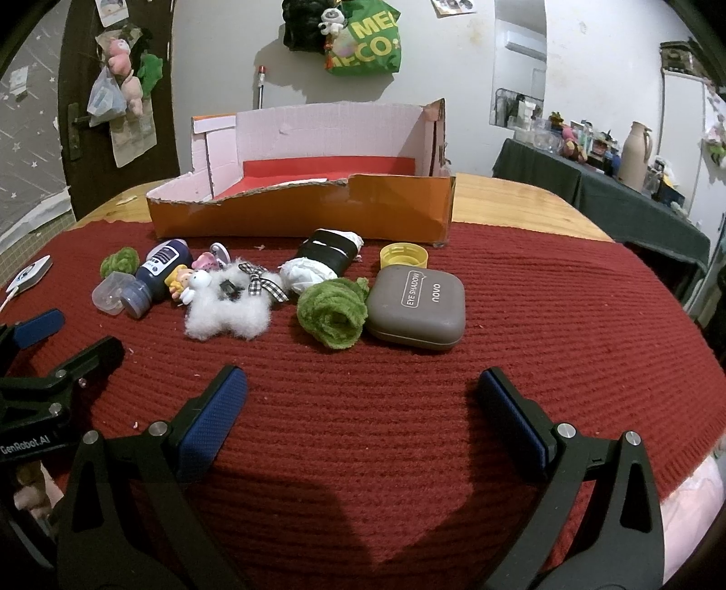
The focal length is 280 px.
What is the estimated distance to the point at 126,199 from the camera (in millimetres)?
433

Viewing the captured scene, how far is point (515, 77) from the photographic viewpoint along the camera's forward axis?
0.989 m

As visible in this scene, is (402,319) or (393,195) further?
(393,195)

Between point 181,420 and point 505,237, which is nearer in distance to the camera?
point 181,420

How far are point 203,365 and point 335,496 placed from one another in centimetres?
8.8

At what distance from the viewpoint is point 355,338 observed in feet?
0.420

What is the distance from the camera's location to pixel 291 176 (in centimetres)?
38.4

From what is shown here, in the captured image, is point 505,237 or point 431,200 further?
point 505,237

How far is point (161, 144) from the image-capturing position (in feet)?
4.188

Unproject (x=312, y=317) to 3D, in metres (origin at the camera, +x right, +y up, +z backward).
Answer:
(-0.021, -0.009, -0.124)

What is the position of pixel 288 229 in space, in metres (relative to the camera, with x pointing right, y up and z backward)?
(-0.055, 0.053, -0.212)

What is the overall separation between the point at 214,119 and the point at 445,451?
16.57 inches

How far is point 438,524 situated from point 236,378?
0.091 m

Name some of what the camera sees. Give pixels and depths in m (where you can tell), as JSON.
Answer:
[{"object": "orange cardboard box", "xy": [299, 213], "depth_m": 0.196}, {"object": "green bag", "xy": [363, 41]}, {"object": "grey case", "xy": [415, 306], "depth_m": 0.128}]

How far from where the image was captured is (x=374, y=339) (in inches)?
5.45

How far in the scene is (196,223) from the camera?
0.681 feet

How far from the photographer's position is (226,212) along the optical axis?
0.640ft

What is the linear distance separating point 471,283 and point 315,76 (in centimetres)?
156.9
